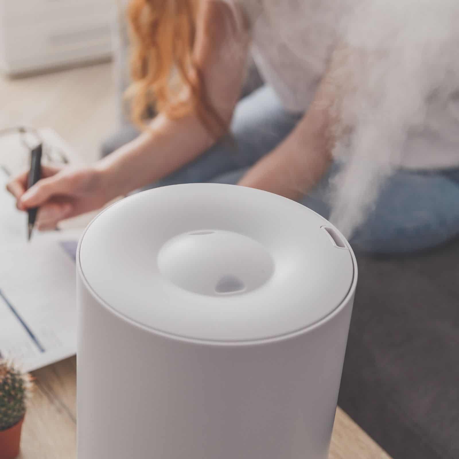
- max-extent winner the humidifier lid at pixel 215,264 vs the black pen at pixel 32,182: The humidifier lid
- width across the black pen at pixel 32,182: 9mm
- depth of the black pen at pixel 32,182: 1054mm
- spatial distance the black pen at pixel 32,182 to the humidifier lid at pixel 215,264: 469mm
